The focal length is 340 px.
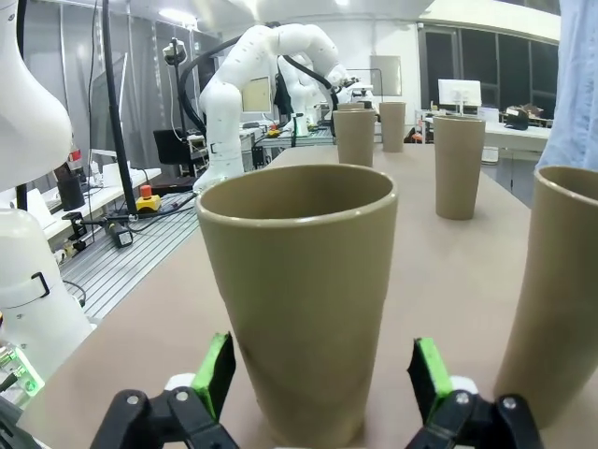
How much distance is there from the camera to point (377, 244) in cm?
12.2

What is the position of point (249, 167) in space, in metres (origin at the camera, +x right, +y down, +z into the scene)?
(-0.424, -0.582, 2.803)

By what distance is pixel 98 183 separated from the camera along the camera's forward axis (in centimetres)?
114.9

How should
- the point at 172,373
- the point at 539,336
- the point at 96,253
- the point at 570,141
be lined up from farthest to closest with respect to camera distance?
the point at 96,253, the point at 570,141, the point at 172,373, the point at 539,336

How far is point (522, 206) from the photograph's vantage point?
0.54 metres

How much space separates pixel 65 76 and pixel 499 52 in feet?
21.52

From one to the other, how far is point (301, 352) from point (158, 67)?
212.76 inches

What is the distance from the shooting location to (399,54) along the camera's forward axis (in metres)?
4.90

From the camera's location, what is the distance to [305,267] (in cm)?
11.3

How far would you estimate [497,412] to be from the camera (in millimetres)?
77

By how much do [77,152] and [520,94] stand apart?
258.89 inches

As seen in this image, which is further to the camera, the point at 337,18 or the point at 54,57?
the point at 337,18

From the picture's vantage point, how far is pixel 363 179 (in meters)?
0.17

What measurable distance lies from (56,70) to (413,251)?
3991mm

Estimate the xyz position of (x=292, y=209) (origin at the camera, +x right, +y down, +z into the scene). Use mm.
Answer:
(-3, -15, 190)

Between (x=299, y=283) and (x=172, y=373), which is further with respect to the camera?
(x=172, y=373)

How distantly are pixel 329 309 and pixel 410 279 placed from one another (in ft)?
0.88

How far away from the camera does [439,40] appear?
4721 mm

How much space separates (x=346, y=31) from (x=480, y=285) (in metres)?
5.73

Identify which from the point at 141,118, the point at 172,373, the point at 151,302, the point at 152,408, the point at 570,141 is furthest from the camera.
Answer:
the point at 141,118

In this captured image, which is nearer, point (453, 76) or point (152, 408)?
point (152, 408)

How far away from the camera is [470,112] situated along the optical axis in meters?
4.46

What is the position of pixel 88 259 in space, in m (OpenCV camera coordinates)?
(-0.587, 0.065, 0.809)
